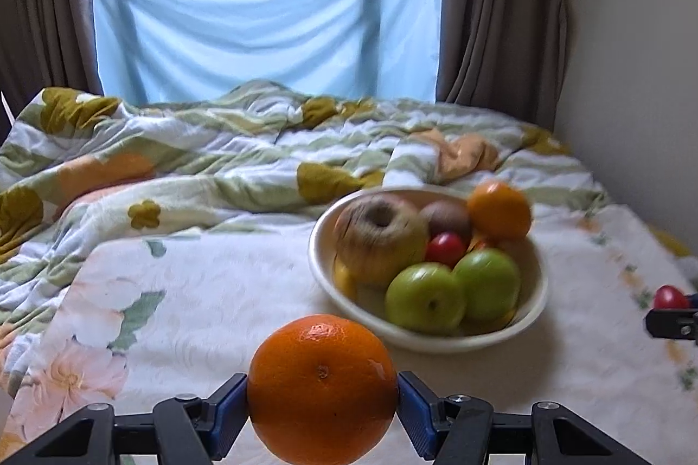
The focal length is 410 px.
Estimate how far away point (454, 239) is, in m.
0.297
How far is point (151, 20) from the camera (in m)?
1.144
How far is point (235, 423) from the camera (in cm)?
11.8
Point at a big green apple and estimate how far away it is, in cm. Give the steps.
Location: (424, 301)
Opposite edges: (385, 298), (463, 298)
Apparent size = 463 - 385 = 78 px
Actual size: about 5.1 cm
Distance = focal length * actual size / apparent size = 410 * 5.1 / 78 = 26.8 cm
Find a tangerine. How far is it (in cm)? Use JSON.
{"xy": [321, 379], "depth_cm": 12.1}
